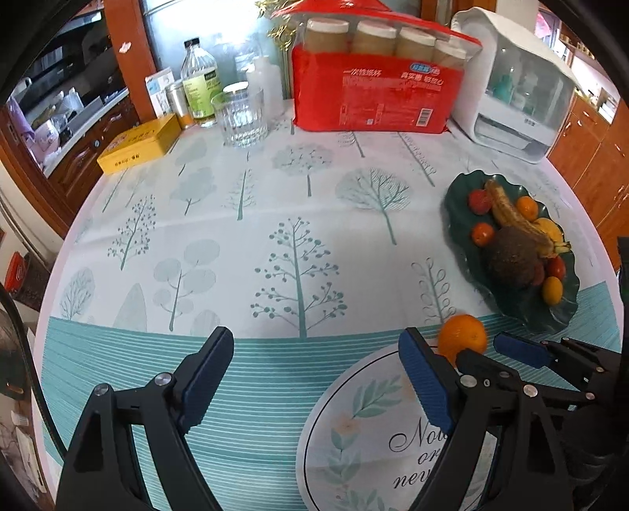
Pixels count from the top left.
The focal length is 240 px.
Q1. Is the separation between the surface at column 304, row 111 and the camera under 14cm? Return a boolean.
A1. False

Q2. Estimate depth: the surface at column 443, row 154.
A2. 33.0cm.

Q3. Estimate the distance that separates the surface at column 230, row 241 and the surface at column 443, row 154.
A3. 35.5cm.

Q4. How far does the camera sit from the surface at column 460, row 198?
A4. 25.2cm.

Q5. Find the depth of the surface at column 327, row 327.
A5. 20.1cm.

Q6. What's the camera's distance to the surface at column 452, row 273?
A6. 22.2cm.

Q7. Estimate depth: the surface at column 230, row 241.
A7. 24.8cm.

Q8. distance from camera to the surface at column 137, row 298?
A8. 21.5cm.

